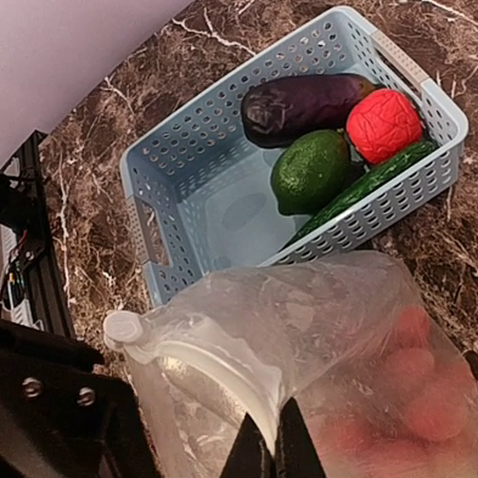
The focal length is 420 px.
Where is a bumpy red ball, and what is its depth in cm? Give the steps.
Pixel: (384, 123)
Endpoints: (366, 98), (400, 151)
Span in pixels = √((400 - 366)² + (151 - 98)²) = 63 px
Actual span ≈ 5.5 cm
Depth = focal length · actual span / span in pixels = 420 · 5.5 / 63 = 36.7 cm
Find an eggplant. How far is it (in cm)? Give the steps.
Pixel: (281, 110)
Endpoints: (243, 124), (371, 82)
Span in pixels = √((371 - 243)² + (124 - 82)²) = 135 px
Actual span ≈ 13.4 cm
Depth = focal length · actual span / span in pixels = 420 · 13.4 / 135 = 41.7 cm
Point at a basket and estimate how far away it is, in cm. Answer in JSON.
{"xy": [195, 178], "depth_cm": 48.6}
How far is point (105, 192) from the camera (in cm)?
55.9
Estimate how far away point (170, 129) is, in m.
0.435
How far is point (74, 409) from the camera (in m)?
0.112
